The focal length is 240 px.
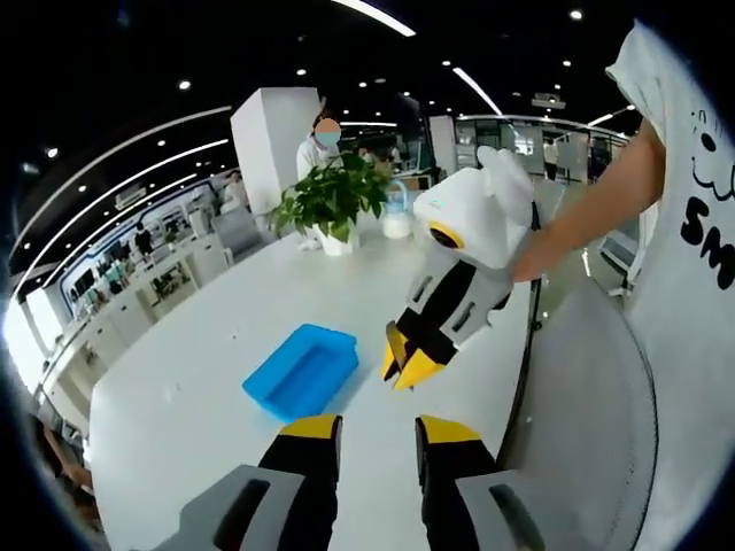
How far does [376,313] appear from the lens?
506mm

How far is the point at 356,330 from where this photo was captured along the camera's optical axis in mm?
476

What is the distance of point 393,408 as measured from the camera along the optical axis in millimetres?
317

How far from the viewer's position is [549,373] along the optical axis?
0.295 metres

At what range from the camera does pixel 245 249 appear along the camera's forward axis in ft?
7.191

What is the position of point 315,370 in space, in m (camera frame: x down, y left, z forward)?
(0.127, 0.114, 0.398)

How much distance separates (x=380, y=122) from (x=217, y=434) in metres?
6.339

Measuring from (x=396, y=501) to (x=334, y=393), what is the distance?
7.48 inches

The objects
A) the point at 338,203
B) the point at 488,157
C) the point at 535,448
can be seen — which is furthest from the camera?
the point at 338,203

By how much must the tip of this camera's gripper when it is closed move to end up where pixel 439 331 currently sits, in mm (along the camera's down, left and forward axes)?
(-31, -43, 73)

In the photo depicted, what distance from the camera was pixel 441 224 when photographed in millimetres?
140

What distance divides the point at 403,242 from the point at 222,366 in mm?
659

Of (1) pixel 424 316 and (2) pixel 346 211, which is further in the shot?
(2) pixel 346 211

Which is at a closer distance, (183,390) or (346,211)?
(183,390)

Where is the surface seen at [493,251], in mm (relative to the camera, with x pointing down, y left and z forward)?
(-28, -69, 136)

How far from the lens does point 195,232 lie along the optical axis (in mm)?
2356

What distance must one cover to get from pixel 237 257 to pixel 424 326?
244.9cm

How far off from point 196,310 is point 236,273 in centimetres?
26.1

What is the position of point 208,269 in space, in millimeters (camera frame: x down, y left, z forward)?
(-300, 1828, 2085)

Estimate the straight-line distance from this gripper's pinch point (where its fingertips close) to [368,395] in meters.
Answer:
0.245

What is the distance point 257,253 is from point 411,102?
5.490 feet

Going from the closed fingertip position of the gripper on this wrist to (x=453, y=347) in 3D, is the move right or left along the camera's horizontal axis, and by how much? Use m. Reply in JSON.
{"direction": "right", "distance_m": 0.052}

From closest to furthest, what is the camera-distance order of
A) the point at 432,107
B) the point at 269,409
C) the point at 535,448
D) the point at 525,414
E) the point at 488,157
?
the point at 488,157 < the point at 535,448 < the point at 525,414 < the point at 269,409 < the point at 432,107

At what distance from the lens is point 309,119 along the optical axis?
243.3 centimetres

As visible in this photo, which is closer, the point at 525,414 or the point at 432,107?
the point at 525,414

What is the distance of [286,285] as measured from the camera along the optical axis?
2.302ft

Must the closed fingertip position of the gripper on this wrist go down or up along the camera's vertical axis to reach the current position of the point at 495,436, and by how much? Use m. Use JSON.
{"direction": "down", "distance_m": 0.118}
